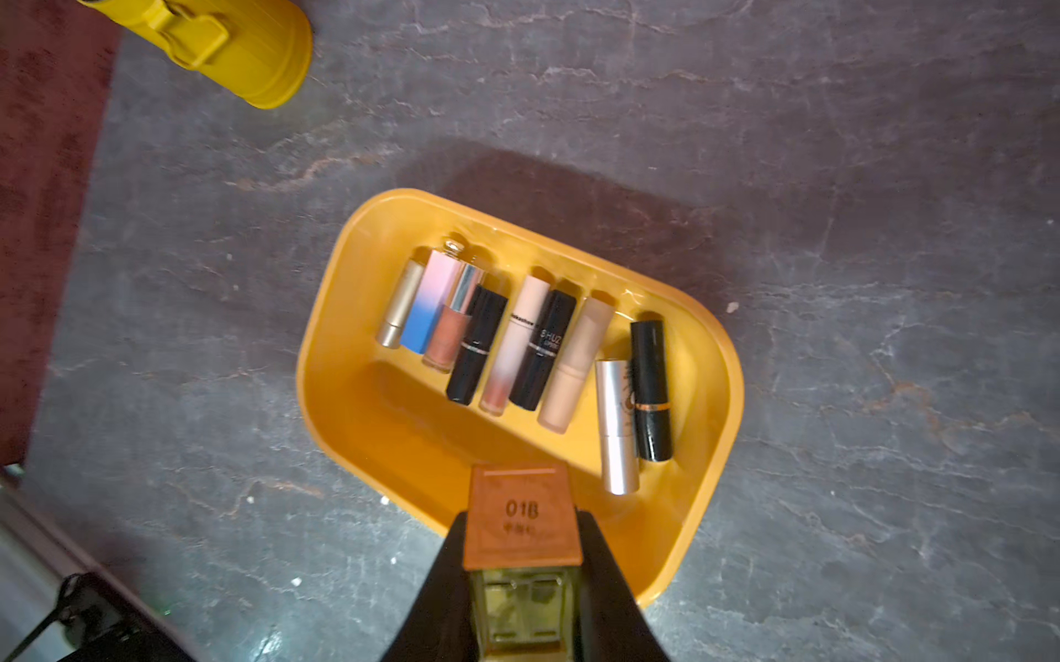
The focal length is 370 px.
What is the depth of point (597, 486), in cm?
24.9
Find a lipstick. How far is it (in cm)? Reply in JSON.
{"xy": [546, 338], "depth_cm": 24.1}
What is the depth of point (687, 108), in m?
0.241
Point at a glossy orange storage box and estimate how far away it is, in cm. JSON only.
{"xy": [384, 421], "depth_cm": 27.7}
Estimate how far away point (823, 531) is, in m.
0.215
